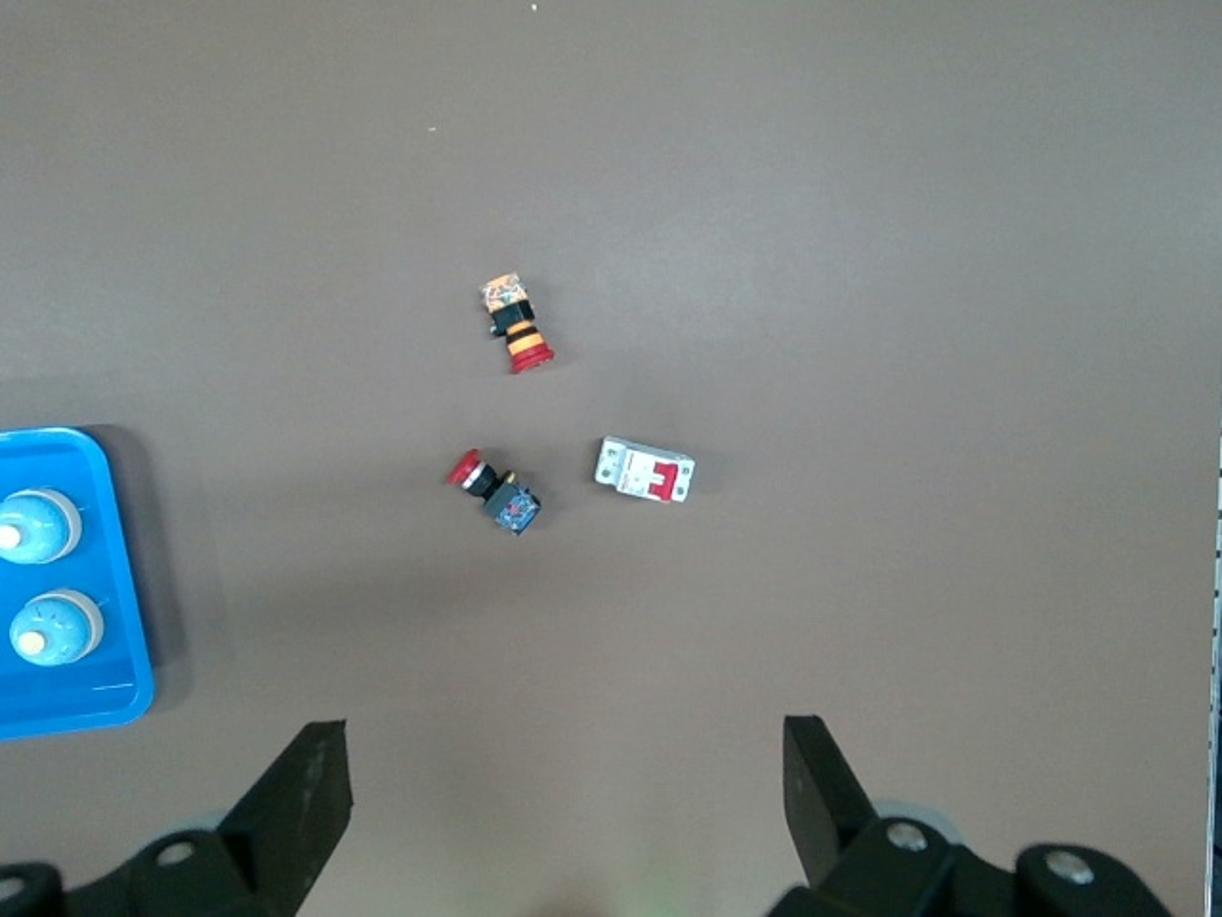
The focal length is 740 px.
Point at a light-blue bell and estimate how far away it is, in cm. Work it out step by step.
Location: (41, 520)
Opposite edges: (41, 490), (41, 562)
Size in the image = 562 - 490 = 72 px
Real size ≈ 6.1 cm
Distance from the camera = focal length × real size / size in the image = 740 × 6.1 / 72 = 62.7 cm
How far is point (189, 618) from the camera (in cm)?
66.0
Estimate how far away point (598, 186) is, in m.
0.621
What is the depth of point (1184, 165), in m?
0.643
